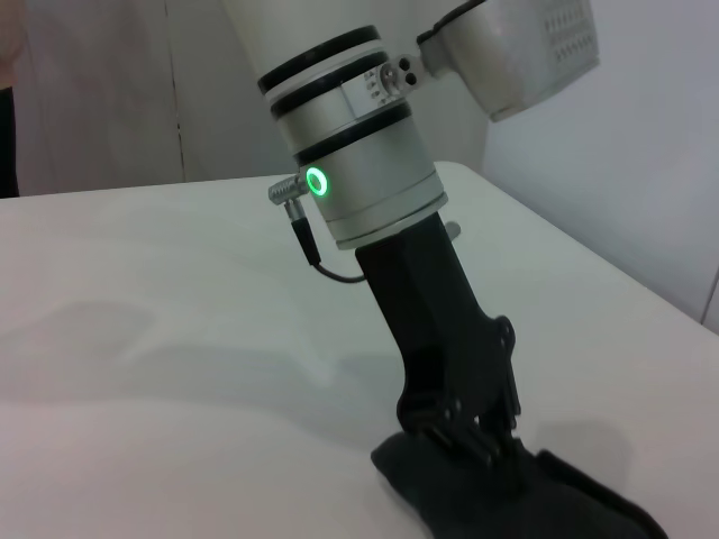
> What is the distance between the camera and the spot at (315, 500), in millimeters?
375mm, roughly.
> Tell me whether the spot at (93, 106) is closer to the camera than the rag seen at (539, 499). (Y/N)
N
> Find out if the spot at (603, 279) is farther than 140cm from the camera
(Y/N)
N
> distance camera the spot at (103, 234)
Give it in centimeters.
64.2cm, roughly.
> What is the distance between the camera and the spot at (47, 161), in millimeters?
Depth: 1708mm.
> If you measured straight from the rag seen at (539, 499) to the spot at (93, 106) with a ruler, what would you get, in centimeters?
The distance is about 165.1cm.
